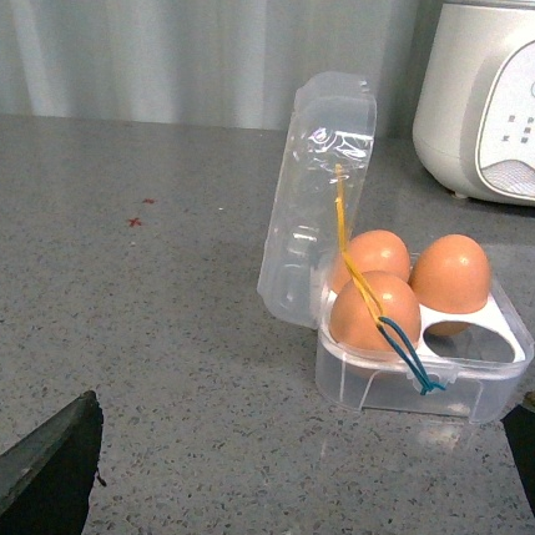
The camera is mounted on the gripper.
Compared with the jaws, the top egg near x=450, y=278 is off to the right.
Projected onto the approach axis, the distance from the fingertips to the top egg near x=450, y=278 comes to 0.145 meters.
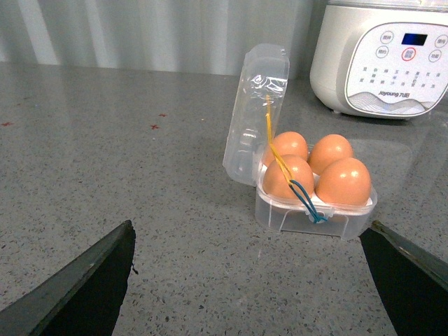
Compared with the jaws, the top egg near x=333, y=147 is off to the right.
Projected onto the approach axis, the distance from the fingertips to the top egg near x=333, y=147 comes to 0.153 meters.
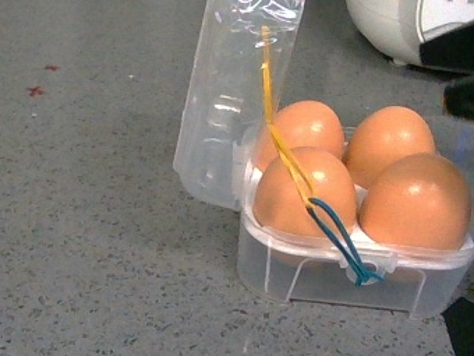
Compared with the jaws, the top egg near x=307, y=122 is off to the right.
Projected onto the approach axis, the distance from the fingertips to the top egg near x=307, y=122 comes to 0.157 meters.
